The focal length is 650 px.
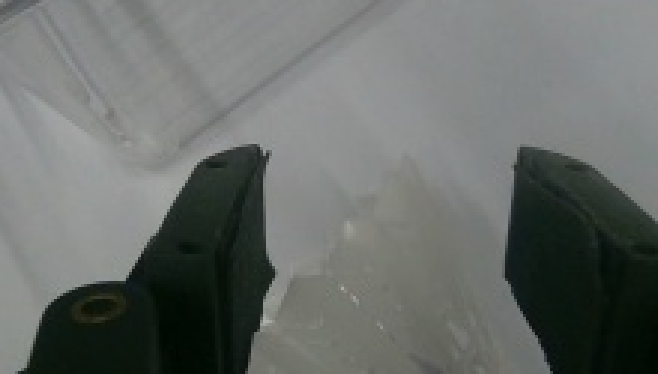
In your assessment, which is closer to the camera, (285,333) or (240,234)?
(240,234)

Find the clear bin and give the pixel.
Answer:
(154, 16)

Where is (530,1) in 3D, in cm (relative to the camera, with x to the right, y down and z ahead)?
(5.4, -5.0, 17.3)

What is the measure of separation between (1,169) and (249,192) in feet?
0.403

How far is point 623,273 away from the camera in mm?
72

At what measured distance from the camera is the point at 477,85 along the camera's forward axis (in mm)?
169

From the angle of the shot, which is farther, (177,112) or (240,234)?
(177,112)

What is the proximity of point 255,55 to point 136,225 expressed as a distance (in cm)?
5.6

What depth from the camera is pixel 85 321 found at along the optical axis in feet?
0.225

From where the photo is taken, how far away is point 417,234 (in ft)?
0.527

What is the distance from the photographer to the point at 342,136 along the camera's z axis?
171 millimetres

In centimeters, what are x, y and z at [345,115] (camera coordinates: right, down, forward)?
(0.4, -1.9, 17.2)

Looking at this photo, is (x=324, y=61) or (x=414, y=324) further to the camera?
(x=324, y=61)

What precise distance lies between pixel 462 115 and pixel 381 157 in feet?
0.077

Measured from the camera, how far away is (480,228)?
0.522 feet

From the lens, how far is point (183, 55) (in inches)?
7.20

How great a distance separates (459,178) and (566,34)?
0.049 meters

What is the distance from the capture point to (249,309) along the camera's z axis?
3.40 inches
